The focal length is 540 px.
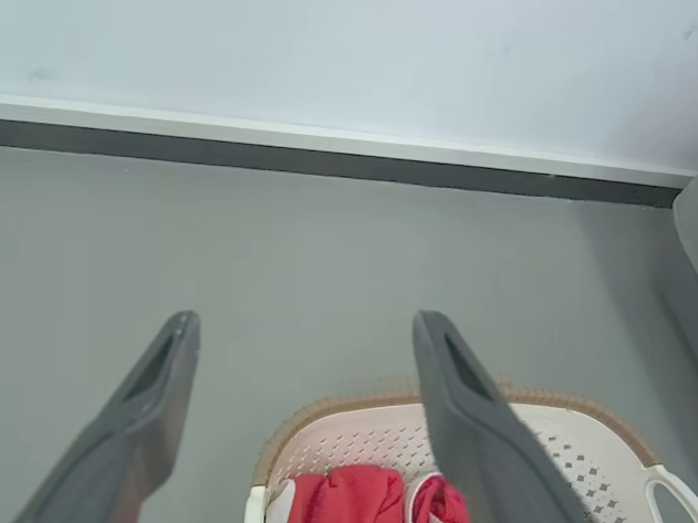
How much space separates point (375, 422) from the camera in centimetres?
38.1

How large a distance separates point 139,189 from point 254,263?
0.521 feet

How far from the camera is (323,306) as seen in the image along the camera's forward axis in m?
0.563

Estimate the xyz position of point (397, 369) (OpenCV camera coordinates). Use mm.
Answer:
(47, 108, 538)

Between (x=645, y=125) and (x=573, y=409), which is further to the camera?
(x=645, y=125)

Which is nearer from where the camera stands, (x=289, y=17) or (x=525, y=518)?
(x=525, y=518)

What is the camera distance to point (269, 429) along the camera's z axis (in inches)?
18.27

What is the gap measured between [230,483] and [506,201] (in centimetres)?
51.4

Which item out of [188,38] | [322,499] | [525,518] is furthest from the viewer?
[188,38]

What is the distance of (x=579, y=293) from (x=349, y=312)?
0.976 ft

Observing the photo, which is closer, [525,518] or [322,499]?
[525,518]

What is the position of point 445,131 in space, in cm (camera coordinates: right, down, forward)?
(11.0, -15.1, 65.8)

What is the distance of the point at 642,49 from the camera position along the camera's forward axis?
2.002ft

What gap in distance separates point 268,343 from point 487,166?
361 millimetres

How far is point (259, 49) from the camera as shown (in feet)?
1.806

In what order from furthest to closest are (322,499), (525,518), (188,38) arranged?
(188,38)
(322,499)
(525,518)

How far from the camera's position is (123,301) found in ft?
1.654

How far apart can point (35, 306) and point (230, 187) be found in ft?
0.832

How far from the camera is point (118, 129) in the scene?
0.583 m

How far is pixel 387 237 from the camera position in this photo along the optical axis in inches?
25.57

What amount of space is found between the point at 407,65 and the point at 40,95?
1.261 feet

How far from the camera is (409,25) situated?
55.6cm

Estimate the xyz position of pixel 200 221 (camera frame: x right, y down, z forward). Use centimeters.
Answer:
(-16.4, -4.4, 59.1)
